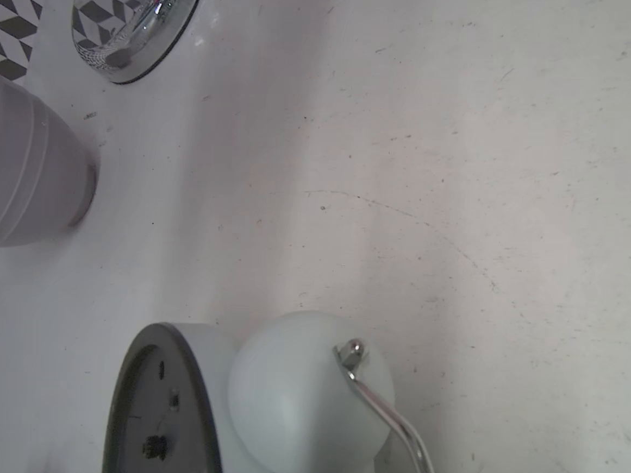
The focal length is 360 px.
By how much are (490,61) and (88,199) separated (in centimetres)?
31.0

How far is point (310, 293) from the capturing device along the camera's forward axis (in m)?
0.18

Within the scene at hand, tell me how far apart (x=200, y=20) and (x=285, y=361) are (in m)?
0.28

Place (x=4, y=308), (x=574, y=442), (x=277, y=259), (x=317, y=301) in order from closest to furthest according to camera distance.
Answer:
1. (x=574, y=442)
2. (x=317, y=301)
3. (x=277, y=259)
4. (x=4, y=308)

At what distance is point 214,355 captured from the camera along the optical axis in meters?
0.12

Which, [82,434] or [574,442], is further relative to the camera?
[82,434]

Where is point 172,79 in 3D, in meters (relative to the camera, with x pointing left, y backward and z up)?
(0.097, -0.311, 0.104)

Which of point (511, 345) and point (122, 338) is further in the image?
point (122, 338)

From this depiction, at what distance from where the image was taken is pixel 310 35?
9.09 inches

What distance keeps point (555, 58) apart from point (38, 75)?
50.1 cm

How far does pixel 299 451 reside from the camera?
9.0 cm

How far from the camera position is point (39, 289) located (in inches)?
14.16

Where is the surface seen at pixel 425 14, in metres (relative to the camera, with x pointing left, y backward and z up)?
(-0.056, -0.183, 0.102)

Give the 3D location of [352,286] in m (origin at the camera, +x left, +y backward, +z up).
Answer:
(-0.019, -0.171, -0.023)

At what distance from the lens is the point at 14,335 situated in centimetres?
36.7

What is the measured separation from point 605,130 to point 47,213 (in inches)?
13.87

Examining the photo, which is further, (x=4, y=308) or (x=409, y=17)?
(x=4, y=308)

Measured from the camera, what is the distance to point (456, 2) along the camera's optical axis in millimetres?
174

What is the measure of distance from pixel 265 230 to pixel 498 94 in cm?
13.5

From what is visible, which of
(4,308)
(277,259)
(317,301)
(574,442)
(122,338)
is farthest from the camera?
(4,308)

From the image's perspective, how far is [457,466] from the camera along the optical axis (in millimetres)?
123

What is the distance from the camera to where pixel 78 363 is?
0.30 metres

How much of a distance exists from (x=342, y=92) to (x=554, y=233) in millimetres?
131
